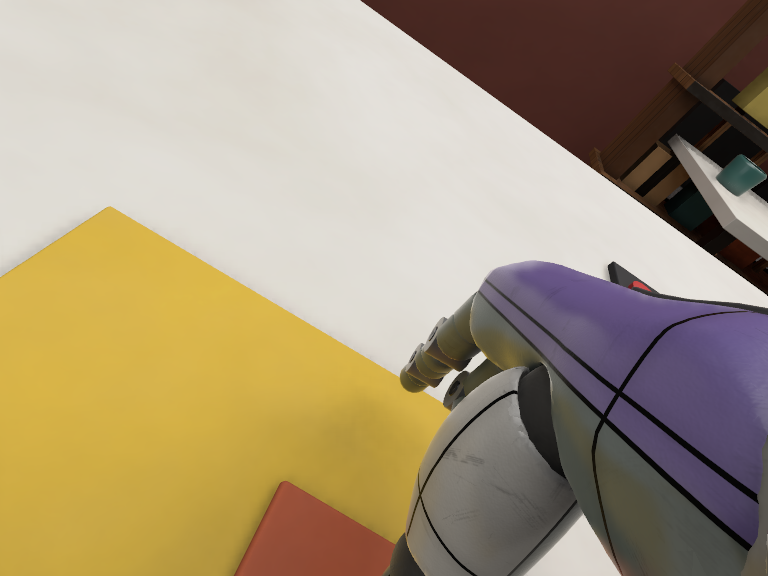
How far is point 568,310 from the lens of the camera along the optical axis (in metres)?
0.090

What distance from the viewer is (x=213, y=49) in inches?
16.29

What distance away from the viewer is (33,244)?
21.5cm

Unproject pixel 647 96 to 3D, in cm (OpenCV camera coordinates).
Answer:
(131.4, -95.5, 235.4)

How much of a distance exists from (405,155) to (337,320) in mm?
250

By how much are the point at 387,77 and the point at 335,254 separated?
1.197 ft

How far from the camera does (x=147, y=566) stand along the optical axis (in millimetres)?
152

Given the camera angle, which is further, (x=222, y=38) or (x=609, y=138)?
(x=609, y=138)

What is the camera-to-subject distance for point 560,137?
2569mm

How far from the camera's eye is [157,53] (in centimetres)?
36.6

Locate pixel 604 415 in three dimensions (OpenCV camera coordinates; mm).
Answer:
(31, 18, 66)

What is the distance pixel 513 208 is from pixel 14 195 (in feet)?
1.445

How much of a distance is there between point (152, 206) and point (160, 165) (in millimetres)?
38

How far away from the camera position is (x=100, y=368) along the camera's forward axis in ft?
0.601

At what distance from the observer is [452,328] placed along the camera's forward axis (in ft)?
0.530

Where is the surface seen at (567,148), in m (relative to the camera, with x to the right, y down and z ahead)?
(1.008, -0.766, 2.593)

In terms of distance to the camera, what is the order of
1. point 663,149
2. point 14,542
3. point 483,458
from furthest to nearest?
point 663,149
point 14,542
point 483,458

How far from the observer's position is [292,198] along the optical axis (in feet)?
1.096

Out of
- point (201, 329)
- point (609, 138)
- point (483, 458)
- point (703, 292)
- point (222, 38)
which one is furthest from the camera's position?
point (609, 138)

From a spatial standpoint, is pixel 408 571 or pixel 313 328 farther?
pixel 313 328

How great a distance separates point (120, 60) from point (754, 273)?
2.456m

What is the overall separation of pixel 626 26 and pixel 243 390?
8.723ft

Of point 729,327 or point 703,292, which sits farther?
point 703,292
